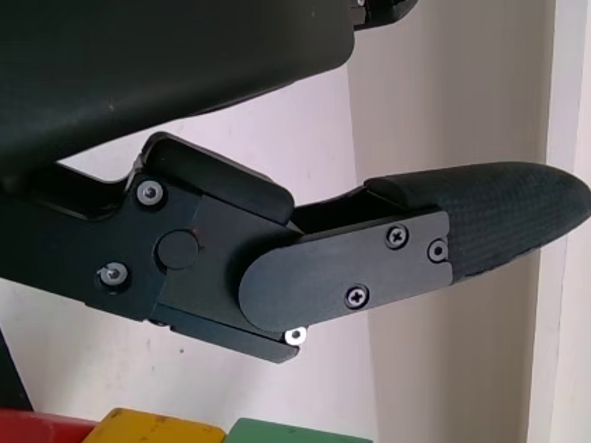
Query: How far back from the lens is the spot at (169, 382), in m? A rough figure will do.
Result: It's about 0.34 m away.
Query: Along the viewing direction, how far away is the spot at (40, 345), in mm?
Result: Its depth is about 233 mm.
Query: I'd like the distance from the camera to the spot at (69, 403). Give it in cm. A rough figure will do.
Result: 25 cm or so.
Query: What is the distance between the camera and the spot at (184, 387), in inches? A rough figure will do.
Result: The camera is 14 in from the spot at (184, 387).
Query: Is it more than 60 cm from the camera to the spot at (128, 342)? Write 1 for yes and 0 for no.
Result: 0
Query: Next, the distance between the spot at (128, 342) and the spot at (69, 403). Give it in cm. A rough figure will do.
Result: I get 5 cm.
